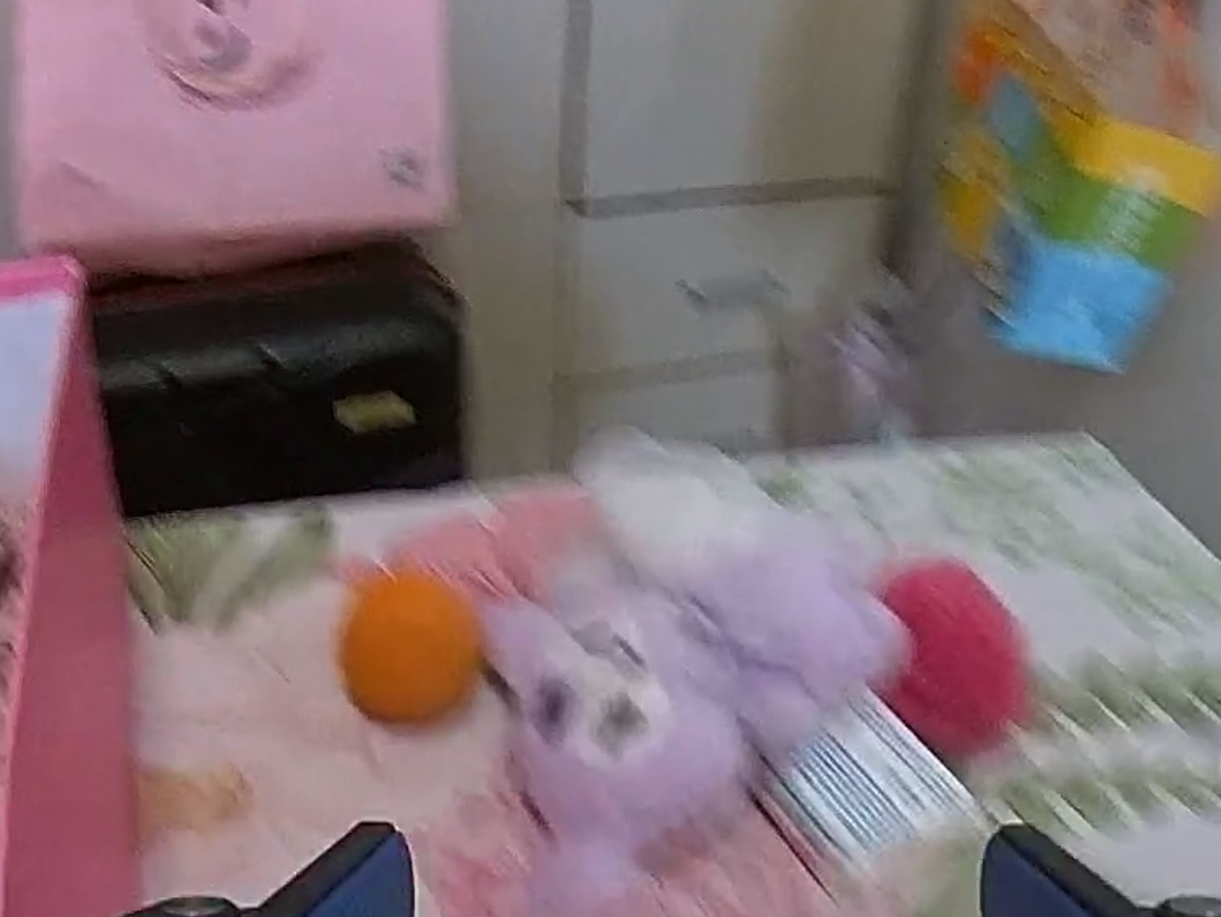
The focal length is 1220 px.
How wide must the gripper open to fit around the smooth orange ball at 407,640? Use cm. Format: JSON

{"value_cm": 3.9}

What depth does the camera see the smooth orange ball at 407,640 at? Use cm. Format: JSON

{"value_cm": 32.1}

